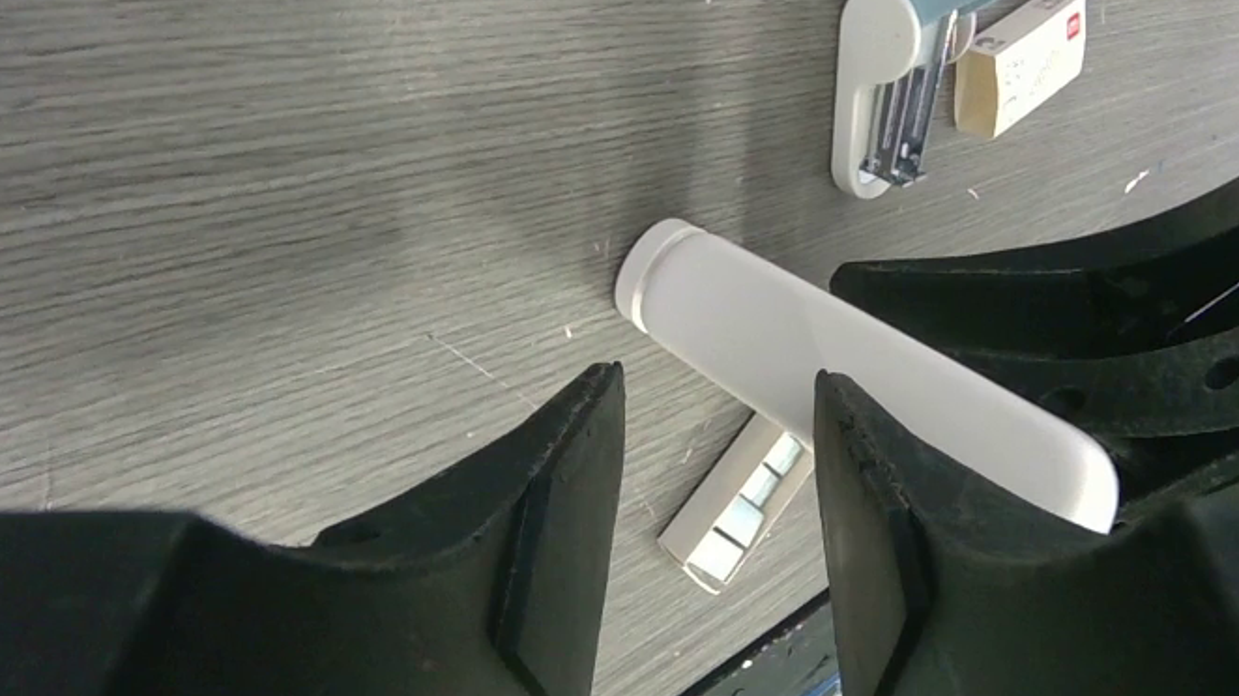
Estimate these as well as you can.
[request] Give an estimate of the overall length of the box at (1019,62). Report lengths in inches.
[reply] 2.2 in or so.
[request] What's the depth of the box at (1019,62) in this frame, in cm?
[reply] Roughly 26.0 cm.
